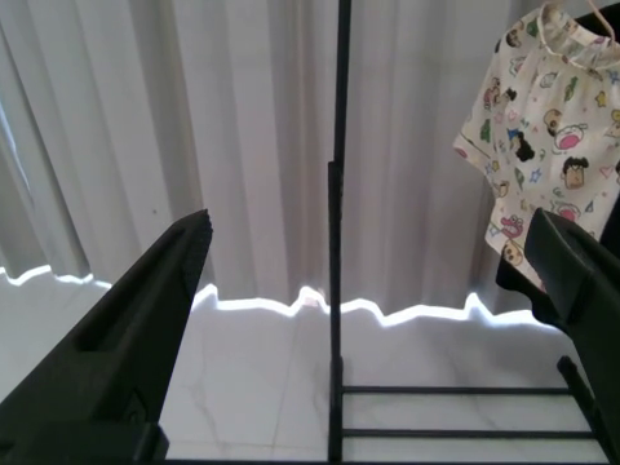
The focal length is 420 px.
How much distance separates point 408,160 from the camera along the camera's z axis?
1.26 meters

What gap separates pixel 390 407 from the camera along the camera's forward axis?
1150 millimetres

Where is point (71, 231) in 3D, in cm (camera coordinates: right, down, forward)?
(-85.1, -0.2, 155.0)

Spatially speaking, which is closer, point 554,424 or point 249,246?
point 554,424

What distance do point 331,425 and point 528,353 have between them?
0.68 m

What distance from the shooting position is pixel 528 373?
1227 millimetres

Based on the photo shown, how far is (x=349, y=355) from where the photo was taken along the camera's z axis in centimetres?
131.0

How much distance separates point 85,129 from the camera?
1255 millimetres

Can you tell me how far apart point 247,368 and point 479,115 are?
951 millimetres

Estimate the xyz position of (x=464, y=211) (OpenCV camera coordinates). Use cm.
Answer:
(50.0, -6.8, 132.1)

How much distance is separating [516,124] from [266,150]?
2.386ft

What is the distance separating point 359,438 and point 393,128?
857mm

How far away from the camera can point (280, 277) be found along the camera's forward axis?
58.21 inches

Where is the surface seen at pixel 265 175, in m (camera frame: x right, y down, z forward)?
(-0.134, -0.178, 1.316)

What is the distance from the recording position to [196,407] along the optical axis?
3.826ft

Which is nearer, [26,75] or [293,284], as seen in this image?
[26,75]

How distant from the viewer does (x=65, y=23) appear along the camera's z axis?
109.9cm

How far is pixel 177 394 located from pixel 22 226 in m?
0.93

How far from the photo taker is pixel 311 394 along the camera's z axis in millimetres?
1195

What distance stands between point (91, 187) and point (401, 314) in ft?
3.61
